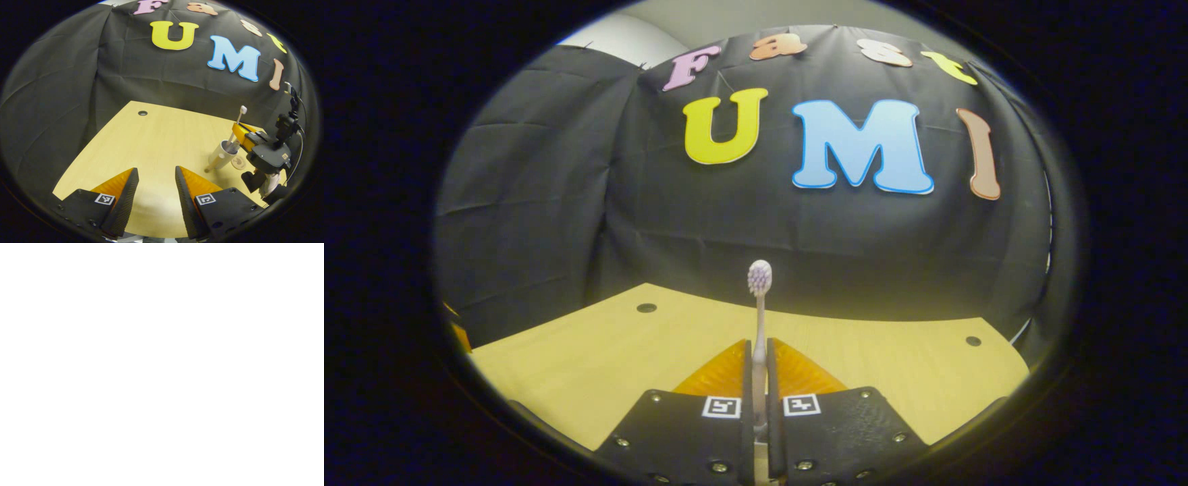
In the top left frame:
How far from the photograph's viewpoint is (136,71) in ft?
2.412

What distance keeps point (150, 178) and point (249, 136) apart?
0.319 m

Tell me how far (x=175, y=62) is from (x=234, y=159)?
76.8cm

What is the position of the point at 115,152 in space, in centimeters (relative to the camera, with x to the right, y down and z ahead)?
(-17.6, 13.4, 36.2)

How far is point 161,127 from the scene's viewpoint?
541 millimetres

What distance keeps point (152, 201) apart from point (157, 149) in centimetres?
22.9

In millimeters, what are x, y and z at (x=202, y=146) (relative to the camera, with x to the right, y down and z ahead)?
(187, 130, 453)

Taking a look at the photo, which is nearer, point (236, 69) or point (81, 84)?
point (236, 69)

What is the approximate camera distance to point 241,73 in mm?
523

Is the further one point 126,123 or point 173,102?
point 173,102

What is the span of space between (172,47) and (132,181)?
843 mm

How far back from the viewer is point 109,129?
473 mm

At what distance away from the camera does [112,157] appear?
0.339 meters

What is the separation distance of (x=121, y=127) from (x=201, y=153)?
397 mm

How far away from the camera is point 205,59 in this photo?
575mm

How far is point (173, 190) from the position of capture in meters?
0.263

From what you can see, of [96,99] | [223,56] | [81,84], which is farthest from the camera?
[96,99]

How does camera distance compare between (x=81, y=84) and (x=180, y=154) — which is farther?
(x=81, y=84)

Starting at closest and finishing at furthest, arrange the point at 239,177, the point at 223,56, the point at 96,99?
the point at 239,177 → the point at 223,56 → the point at 96,99

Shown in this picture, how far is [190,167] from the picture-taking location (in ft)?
1.148

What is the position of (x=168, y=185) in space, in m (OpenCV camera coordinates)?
(0.021, 0.227, 0.279)

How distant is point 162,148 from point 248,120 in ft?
2.621

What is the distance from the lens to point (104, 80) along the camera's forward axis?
793 mm
